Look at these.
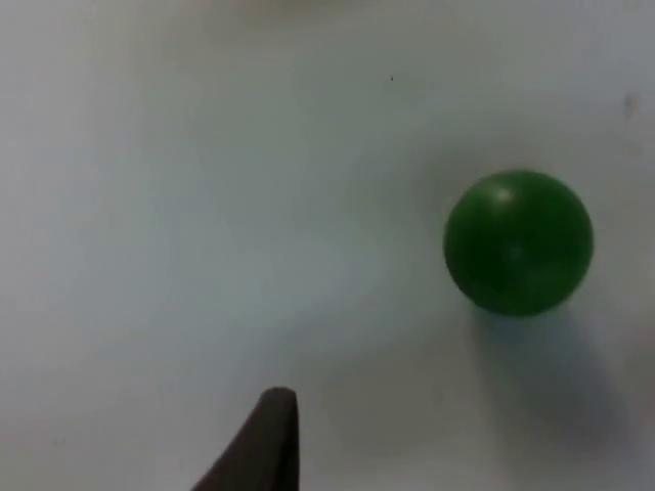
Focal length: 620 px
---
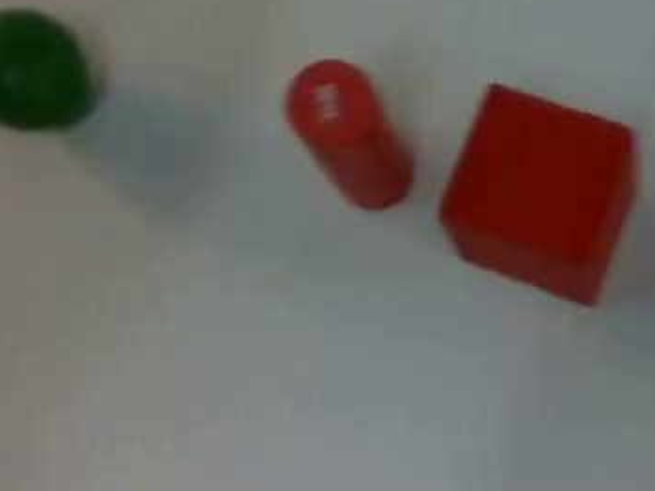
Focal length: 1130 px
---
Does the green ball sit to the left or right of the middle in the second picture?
Left
